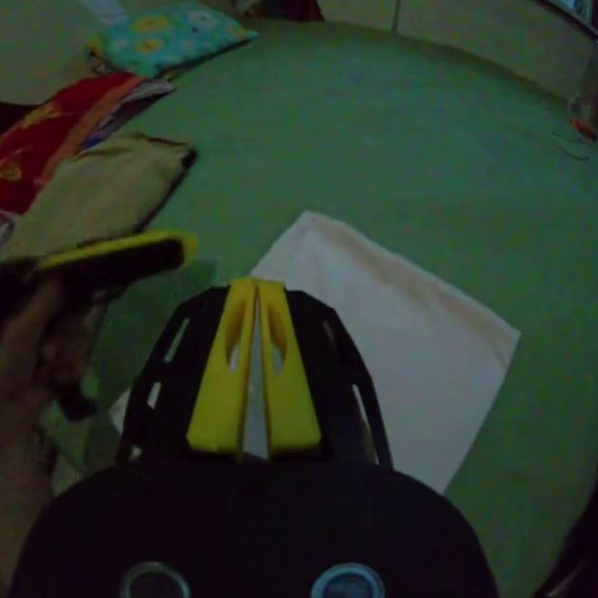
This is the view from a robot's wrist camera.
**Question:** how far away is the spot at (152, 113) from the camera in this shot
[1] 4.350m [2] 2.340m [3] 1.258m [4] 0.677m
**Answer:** [4]

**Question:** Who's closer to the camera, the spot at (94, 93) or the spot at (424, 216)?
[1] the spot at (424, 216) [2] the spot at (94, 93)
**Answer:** [1]

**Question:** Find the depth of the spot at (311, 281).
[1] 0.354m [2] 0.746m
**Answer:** [1]

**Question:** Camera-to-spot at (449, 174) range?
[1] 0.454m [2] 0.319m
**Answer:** [1]

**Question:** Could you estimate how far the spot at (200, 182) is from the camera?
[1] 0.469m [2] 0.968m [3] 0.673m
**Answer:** [1]

